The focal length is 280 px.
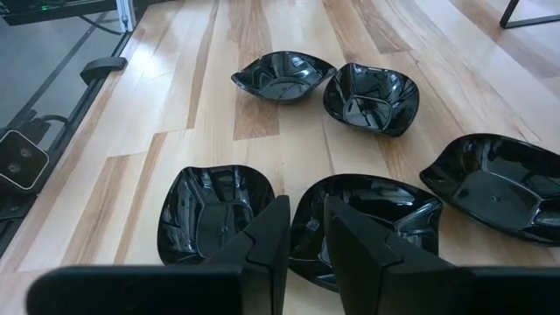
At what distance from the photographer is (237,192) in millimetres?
221

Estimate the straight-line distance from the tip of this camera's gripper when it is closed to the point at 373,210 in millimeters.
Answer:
90

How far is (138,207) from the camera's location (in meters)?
0.236

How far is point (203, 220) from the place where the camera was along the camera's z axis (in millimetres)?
214

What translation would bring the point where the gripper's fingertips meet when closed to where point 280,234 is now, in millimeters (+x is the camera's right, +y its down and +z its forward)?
(-11, 1, -37)

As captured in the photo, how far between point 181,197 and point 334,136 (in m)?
0.146

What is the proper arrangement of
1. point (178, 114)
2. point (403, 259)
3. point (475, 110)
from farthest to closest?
point (178, 114) → point (475, 110) → point (403, 259)

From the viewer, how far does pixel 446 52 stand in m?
0.339

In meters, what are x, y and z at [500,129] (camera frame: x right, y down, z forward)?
(0.197, -0.025, 0.253)

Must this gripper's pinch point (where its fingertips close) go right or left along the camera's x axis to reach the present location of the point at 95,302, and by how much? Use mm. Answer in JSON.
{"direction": "left", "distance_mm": 34}

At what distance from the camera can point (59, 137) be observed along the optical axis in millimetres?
298

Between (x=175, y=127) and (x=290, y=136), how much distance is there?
12.4cm

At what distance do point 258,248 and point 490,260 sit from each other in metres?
0.189

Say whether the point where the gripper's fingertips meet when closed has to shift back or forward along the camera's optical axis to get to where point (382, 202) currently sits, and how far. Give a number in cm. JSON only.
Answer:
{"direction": "forward", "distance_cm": 7.3}

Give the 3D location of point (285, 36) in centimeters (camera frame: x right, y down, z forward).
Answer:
(0.6, -17.2, 40.5)

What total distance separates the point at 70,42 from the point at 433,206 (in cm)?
57.8

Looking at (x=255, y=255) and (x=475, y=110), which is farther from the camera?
(x=475, y=110)

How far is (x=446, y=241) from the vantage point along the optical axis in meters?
0.193

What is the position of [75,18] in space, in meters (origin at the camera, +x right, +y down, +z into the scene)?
(-0.385, -0.258, 0.527)

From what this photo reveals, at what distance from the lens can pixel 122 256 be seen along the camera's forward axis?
0.209 m

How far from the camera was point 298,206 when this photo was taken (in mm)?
195

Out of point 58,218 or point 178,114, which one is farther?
point 178,114

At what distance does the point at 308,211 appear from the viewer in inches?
7.47

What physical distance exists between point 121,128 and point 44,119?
0.071 metres

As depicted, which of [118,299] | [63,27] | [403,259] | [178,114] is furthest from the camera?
[63,27]

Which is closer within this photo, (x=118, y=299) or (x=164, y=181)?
(x=118, y=299)

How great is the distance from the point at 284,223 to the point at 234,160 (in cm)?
18.6
